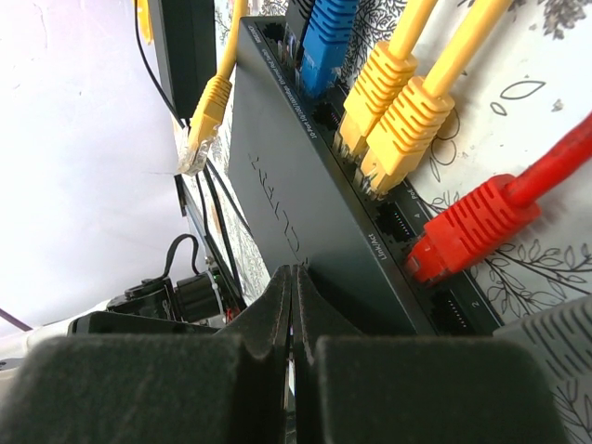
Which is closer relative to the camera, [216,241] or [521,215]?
[521,215]

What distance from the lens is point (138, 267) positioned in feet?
2.546

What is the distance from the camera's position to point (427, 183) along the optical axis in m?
0.108

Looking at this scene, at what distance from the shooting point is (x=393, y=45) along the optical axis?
0.087 metres

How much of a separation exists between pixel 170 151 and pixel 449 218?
67.2 cm

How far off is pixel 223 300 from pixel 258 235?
1.054 ft

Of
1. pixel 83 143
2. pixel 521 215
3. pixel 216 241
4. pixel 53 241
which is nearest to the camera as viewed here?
pixel 521 215

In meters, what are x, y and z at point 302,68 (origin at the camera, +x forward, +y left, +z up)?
(0.125, -0.002, 0.053)

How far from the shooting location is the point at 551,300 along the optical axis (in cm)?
8.2

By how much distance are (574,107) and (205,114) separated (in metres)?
0.116

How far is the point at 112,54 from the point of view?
0.569 m

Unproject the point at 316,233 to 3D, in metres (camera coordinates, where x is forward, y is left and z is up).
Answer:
(0.128, -0.007, -0.004)

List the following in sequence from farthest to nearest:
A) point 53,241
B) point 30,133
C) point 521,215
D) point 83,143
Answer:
point 53,241
point 83,143
point 30,133
point 521,215

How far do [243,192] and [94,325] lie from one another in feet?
0.312

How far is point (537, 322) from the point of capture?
0.236 feet

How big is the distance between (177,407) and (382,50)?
88 millimetres

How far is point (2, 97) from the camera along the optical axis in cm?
53.3

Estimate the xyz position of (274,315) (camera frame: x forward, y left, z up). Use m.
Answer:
(0.092, 0.005, -0.024)

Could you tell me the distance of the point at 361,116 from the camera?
101 mm

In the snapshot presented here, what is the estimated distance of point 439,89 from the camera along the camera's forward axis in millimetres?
81

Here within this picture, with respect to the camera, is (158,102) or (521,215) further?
(158,102)

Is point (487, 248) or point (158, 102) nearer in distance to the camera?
point (487, 248)
